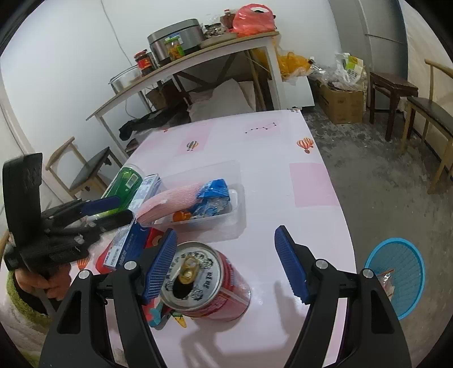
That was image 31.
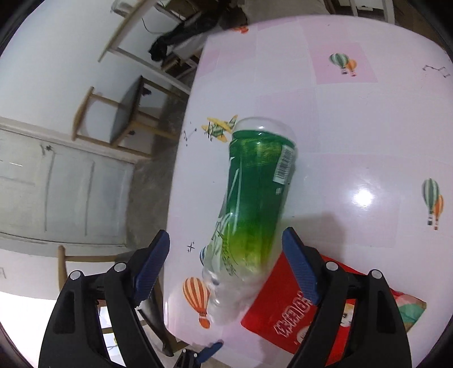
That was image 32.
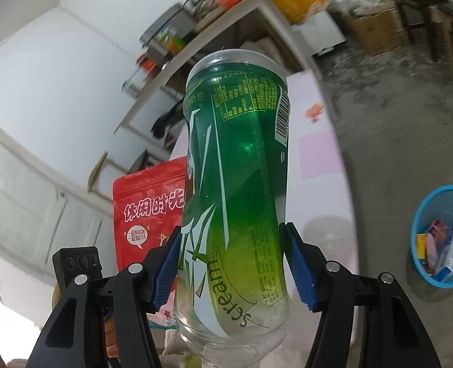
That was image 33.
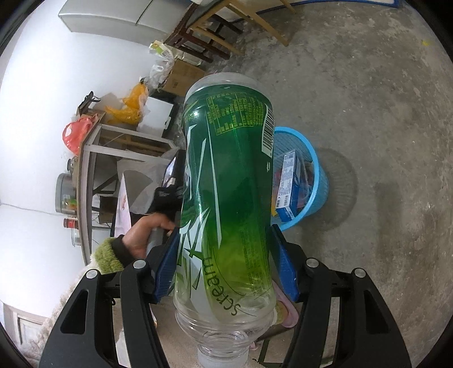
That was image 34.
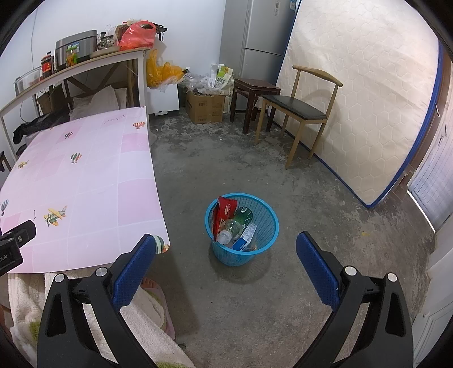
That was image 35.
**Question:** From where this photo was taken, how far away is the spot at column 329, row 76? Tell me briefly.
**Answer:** I'd estimate 87.3cm.

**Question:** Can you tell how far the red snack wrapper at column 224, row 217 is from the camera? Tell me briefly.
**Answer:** 58.2cm, roughly.

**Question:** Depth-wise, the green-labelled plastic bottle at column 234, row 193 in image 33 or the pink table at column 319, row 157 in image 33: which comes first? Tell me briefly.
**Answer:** The green-labelled plastic bottle is the nearer one.

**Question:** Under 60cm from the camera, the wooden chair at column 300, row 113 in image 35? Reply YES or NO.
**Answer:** NO

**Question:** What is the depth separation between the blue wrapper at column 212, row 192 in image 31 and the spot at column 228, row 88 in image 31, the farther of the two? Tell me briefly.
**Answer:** That's about 91.1cm.

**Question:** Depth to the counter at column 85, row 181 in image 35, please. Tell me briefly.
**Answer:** It's roughly 27.7cm from the lens.

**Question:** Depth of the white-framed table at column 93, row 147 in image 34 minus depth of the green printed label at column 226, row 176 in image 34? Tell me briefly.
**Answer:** 61.3cm behind.

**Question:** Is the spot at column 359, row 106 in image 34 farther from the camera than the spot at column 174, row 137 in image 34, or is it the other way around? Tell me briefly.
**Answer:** The spot at column 174, row 137 in image 34 is further away.

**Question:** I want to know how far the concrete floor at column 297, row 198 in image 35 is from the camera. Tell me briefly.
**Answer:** Estimated at 96.9cm.

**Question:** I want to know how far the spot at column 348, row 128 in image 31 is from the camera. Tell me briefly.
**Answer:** It's 102.1cm away.

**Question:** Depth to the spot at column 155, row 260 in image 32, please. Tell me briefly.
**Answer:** Depth: 8.4cm.

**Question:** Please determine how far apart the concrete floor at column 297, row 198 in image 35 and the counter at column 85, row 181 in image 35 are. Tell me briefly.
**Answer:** Straight line: 100.1cm.

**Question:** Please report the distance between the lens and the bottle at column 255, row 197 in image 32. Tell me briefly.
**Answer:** Estimated at 14.7cm.

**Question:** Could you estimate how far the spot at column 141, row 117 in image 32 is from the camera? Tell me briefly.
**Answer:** I'd estimate 121.3cm.

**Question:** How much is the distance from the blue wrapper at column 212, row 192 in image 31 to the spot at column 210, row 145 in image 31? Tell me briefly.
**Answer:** Around 23.7cm, point to point.

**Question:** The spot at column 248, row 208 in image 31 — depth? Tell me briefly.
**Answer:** 26.7cm.

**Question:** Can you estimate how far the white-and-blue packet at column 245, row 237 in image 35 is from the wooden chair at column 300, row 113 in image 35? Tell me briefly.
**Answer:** I get 81.1cm.

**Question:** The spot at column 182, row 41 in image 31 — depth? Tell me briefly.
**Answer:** About 55.2cm.

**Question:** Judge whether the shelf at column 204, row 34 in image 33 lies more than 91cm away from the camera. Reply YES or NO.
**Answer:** NO

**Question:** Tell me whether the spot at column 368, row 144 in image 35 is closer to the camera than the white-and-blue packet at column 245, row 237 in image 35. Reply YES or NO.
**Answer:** NO

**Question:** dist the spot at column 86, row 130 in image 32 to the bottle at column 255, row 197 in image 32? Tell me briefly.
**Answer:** Approximately 131.9cm.

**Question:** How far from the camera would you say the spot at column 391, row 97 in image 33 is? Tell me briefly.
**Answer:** I'd estimate 65.4cm.

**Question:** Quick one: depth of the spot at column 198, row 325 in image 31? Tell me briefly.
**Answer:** The spot at column 198, row 325 in image 31 sits about 16.0cm away.

